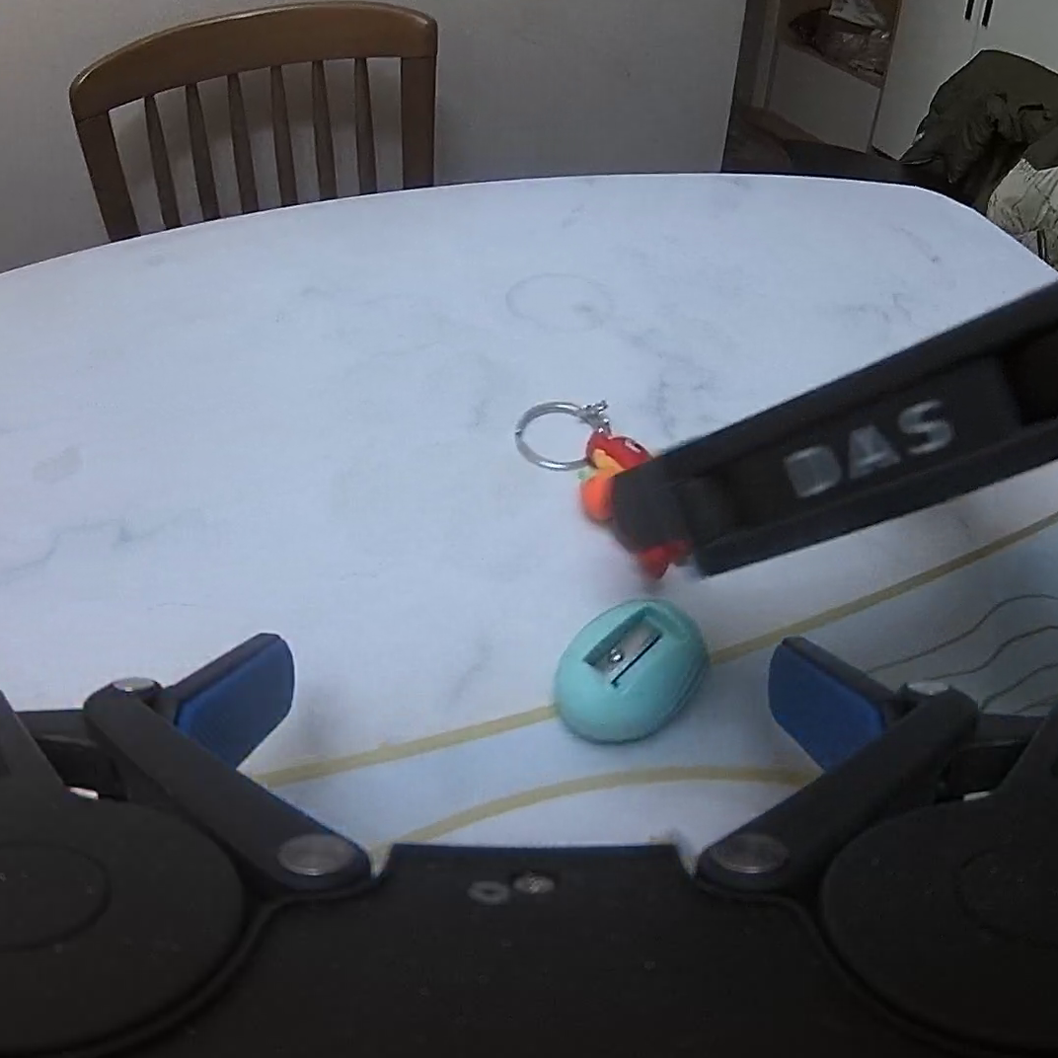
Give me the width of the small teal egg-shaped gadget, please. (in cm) 4.0 cm or so.
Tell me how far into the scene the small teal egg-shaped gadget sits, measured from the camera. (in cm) It's roughly 17.1 cm from the lens.
